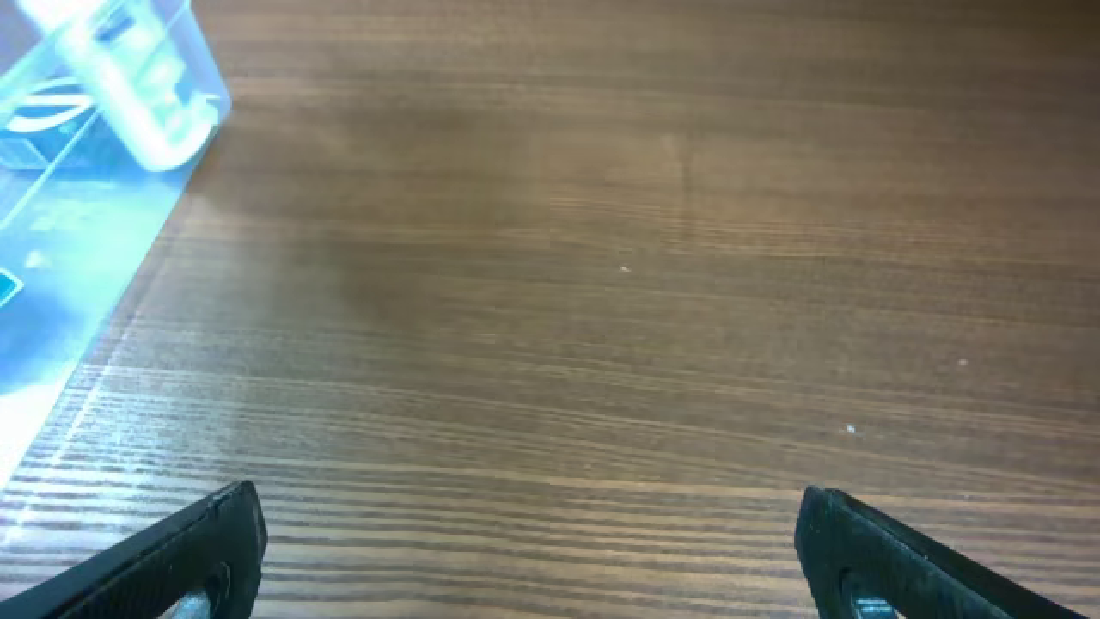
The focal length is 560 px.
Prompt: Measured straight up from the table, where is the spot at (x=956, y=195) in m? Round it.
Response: About 0.00 m.

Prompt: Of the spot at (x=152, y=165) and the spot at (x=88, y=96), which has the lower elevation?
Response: The spot at (x=152, y=165).

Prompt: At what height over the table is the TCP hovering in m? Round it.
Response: About 0.11 m.

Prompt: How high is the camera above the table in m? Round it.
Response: About 0.21 m.

